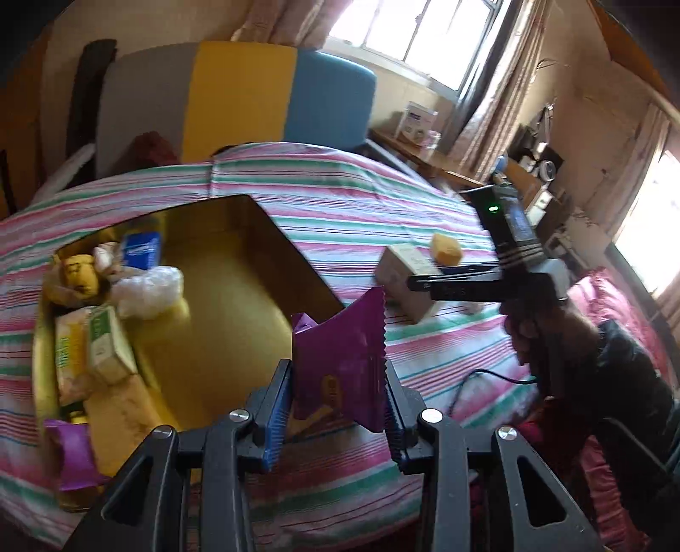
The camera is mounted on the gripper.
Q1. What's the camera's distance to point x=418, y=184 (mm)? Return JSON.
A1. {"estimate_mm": 675}

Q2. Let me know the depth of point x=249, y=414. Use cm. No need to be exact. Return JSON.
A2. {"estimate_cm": 8}

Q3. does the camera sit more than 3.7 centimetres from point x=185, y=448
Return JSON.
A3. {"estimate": true}

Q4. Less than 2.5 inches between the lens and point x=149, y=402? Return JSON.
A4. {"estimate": false}

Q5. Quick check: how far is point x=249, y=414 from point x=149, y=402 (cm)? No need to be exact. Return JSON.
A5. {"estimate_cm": 13}

